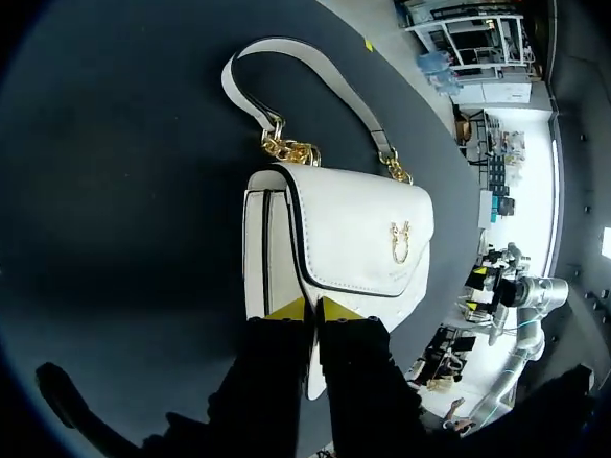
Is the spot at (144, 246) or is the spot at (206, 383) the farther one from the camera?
It's the spot at (206, 383).
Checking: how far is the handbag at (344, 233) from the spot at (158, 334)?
Somewhere around 13.5 centimetres.
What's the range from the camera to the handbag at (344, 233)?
About 11.8 centimetres.
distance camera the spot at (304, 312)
Roughly 9.7 centimetres from the viewpoint.
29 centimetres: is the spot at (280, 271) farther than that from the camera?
no
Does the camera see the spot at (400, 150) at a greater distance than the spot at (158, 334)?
yes
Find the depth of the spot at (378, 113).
About 23.3 centimetres.
